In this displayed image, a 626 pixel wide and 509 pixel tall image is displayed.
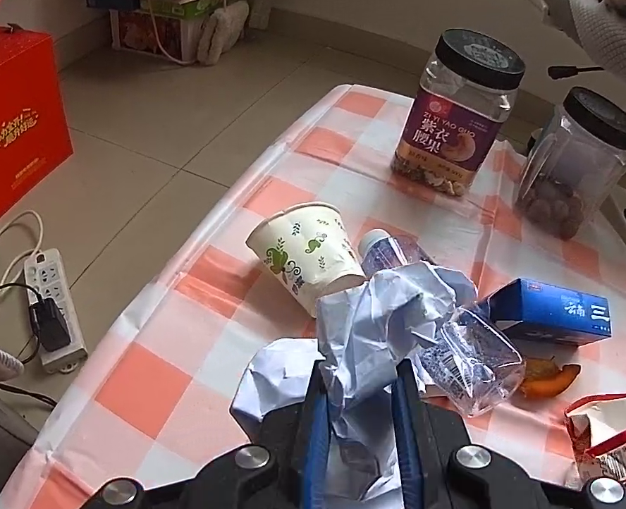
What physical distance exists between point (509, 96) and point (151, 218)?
0.624 metres

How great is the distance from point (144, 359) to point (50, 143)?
2.300ft

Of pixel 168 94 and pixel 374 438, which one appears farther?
pixel 168 94

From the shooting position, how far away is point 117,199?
778 millimetres

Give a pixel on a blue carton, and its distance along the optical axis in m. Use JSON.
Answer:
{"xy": [550, 316], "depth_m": 0.318}

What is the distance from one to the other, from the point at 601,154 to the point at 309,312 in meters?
0.341

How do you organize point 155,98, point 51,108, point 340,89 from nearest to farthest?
1. point 340,89
2. point 51,108
3. point 155,98

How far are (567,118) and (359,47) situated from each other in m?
1.049

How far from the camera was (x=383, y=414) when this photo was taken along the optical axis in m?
0.114

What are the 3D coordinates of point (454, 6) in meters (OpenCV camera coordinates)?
(0.394, -0.736, 1.079)

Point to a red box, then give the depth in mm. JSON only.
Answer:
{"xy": [5, 111], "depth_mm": 621}

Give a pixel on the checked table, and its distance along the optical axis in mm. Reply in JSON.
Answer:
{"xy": [159, 388], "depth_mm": 297}

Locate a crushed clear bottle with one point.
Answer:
[466, 358]

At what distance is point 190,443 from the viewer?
0.274 metres

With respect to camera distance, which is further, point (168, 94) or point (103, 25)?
point (103, 25)

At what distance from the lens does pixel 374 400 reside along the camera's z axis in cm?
11.4

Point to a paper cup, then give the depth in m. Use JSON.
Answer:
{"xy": [309, 246], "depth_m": 0.340}

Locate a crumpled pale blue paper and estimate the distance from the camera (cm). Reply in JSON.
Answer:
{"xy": [371, 338], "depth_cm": 11.7}

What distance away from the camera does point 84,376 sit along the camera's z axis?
0.291 m

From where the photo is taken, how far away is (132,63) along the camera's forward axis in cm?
112.9

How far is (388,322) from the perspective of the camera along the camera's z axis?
11.9 cm

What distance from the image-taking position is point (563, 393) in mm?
331

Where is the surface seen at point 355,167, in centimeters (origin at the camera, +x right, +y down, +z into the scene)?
(4.7, -9.9, 48.7)
